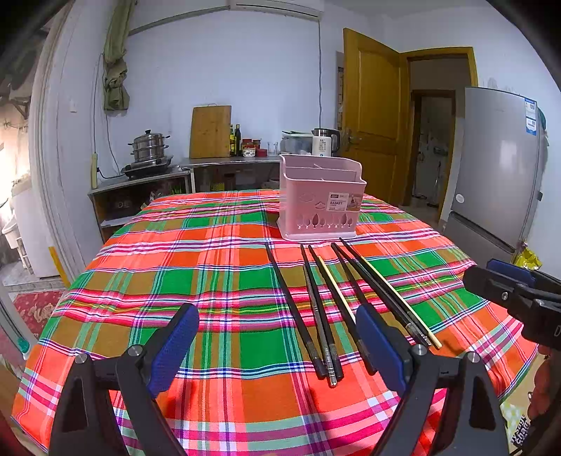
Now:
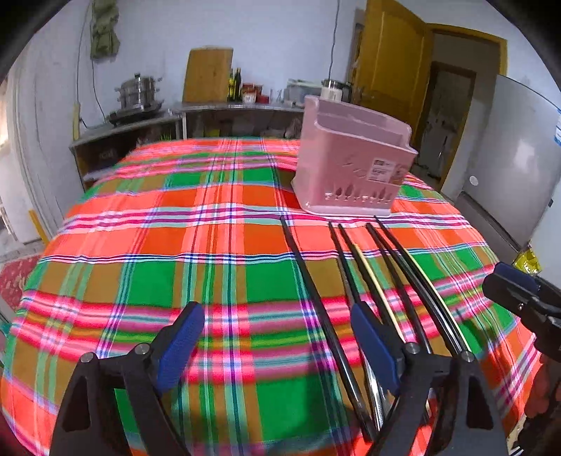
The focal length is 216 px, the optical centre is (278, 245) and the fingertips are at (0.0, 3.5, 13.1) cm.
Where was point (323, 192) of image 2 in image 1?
[296, 224]
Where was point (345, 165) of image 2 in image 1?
[308, 202]
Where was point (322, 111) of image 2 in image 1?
[289, 164]
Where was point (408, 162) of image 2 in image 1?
[360, 192]
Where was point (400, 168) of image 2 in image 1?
[354, 197]
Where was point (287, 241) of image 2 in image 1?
[268, 257]
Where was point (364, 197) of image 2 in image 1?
[329, 224]
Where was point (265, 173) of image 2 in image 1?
[257, 215]
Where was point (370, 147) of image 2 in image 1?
[326, 185]
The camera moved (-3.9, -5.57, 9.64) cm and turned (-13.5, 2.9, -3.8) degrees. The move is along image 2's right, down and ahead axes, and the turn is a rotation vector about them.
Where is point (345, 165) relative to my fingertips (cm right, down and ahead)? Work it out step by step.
Same point in image 1: (308, 202)
Lens distortion: too large to triangulate
Depth: about 23.4 cm
Right of the camera: about 7.9 cm
Down from the camera: about -9.4 cm
From the fingertips = (right, down, depth) - fingertips = (7.9, -9.4, 23.4) - (0.0, 3.5, 13.1) = (7.9, -12.9, 10.3) cm
Between the fingers? no
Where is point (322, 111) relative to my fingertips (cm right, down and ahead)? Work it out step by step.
Same point in image 1: (289, 164)
Lens distortion: too large to triangulate
Depth: about 26.2 cm
Right of the camera: about 6.3 cm
Down from the camera: about -19.3 cm
From the fingertips = (right, down, depth) - fingertips = (6.3, -19.3, 26.2) - (0.0, 3.5, 13.1) = (6.3, -22.8, 13.1) cm
Between the fingers? no
